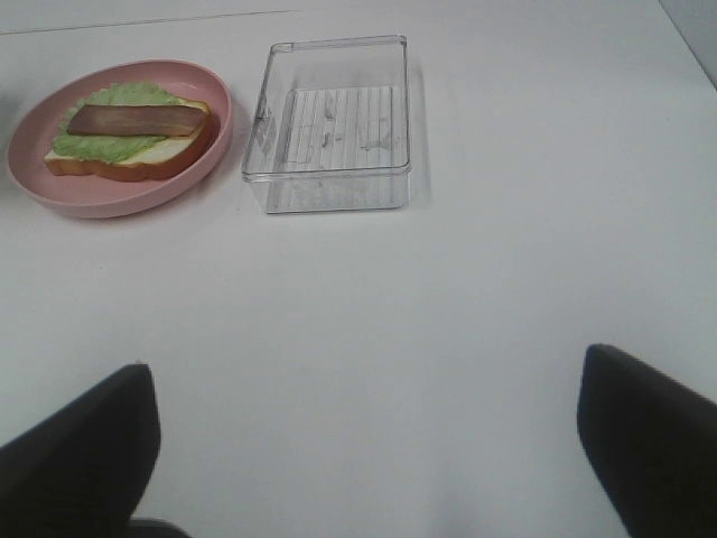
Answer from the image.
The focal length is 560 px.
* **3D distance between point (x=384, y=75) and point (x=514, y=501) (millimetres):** 407
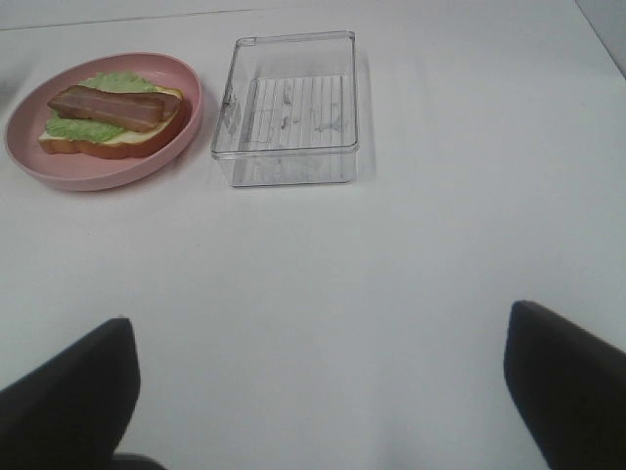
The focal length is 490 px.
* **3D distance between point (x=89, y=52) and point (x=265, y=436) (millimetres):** 546
